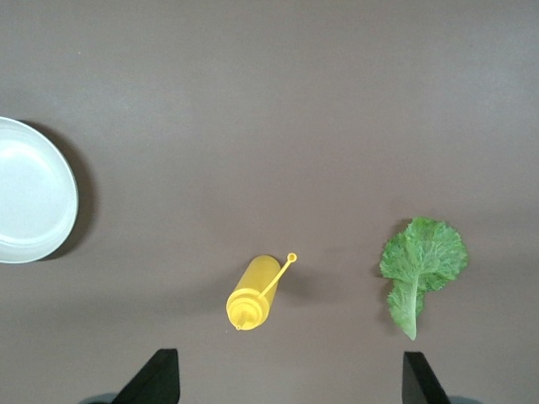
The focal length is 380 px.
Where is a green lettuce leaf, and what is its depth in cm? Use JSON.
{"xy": [422, 264], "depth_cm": 53.7}
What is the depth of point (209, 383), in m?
0.597
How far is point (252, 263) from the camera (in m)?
0.534
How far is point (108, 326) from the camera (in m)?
0.577
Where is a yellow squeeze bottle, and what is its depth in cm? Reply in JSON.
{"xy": [253, 293], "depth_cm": 42.2}
